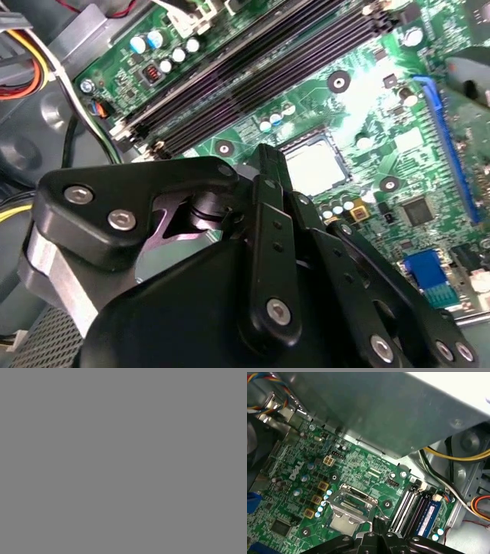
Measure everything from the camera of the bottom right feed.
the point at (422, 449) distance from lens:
0.187 m
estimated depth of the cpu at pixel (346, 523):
0.181 m
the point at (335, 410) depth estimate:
0.136 m
